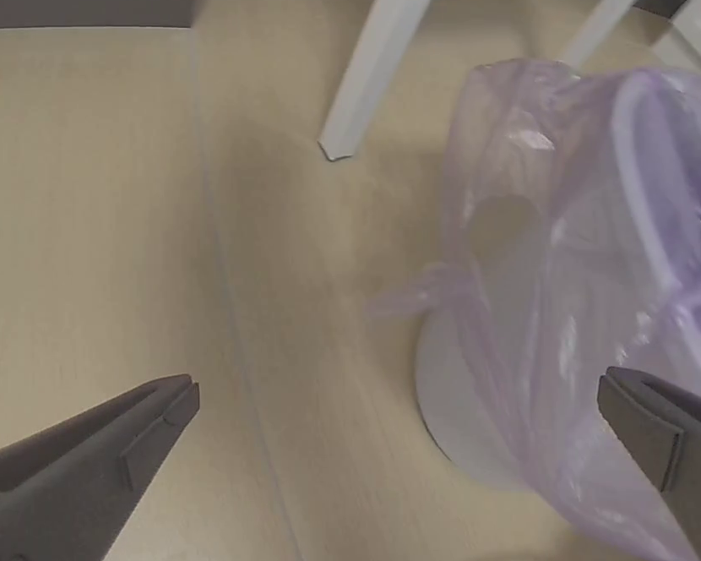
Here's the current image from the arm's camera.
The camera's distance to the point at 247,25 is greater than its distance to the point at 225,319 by 11.6cm.
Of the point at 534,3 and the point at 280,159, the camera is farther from the point at 534,3.
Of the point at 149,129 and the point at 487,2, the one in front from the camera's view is the point at 149,129.
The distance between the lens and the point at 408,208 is 41.0cm.
